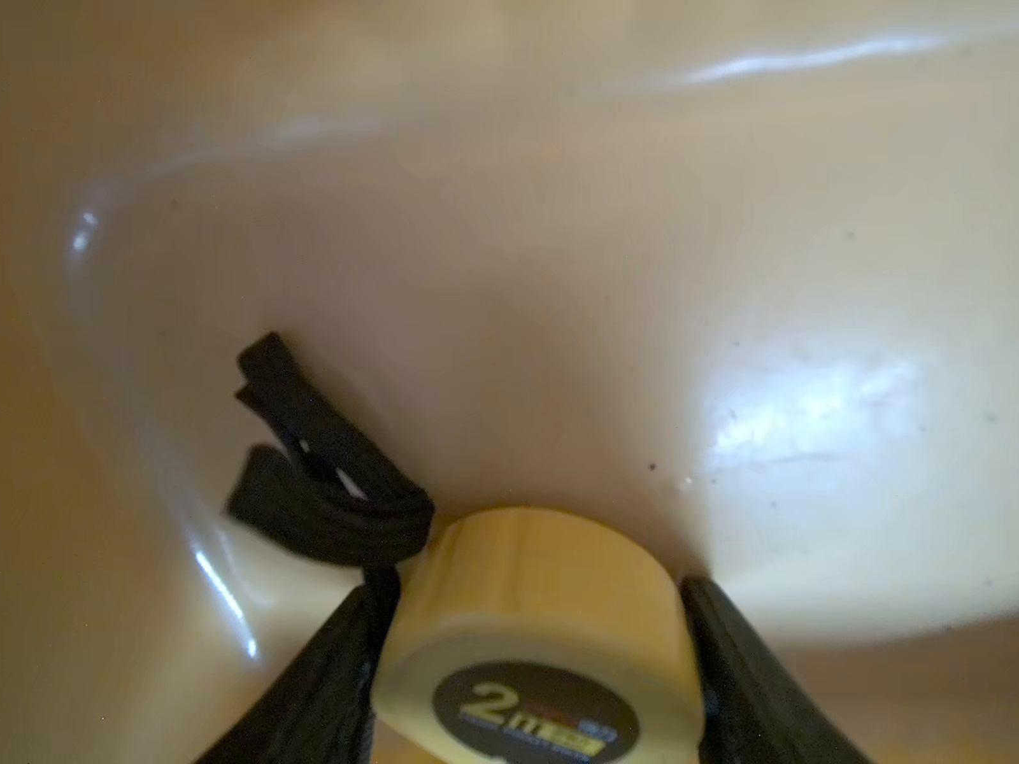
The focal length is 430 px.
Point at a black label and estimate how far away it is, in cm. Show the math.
Pixel: (527, 712)
Edges: (435, 713), (634, 713)
Size in the image = 634 - 435 = 199 px
Actual size ≈ 3.6 cm
Distance from the camera = focal length × actual size / size in the image = 430 × 3.6 / 199 = 7.8 cm
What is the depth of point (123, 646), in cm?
8.3
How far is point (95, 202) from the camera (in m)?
0.07
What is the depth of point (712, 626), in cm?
8.0
